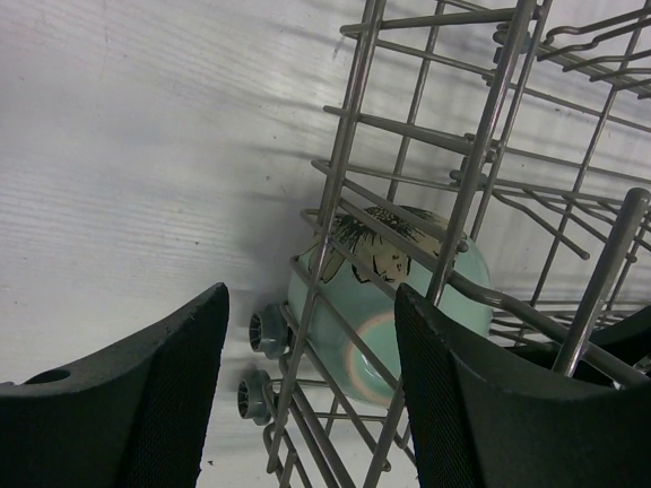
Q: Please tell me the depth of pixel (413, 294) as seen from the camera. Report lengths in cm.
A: 13.0 centimeters
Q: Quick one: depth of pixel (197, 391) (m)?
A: 0.111 meters
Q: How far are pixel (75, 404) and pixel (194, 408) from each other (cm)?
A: 5.2 centimeters
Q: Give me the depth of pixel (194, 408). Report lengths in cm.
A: 11.0 centimeters
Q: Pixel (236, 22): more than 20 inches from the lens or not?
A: no
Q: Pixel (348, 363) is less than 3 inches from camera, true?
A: no
